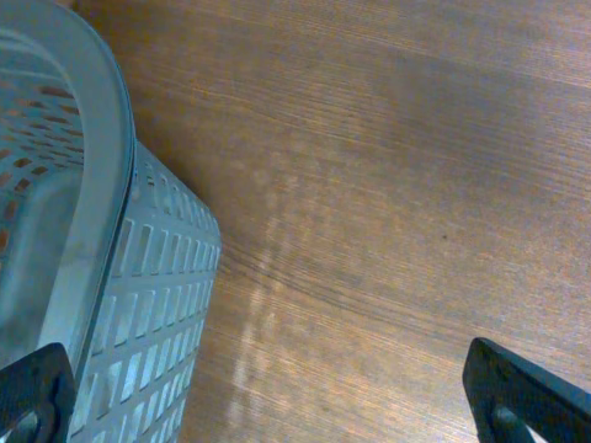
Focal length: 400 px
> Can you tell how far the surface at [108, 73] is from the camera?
0.153 meters.
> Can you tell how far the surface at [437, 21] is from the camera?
0.419 meters.
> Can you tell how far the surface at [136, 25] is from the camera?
0.469 meters.
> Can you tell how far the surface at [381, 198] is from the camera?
0.402 meters.
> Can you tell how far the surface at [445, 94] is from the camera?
0.408 meters.
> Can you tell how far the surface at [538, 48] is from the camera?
0.401 meters.
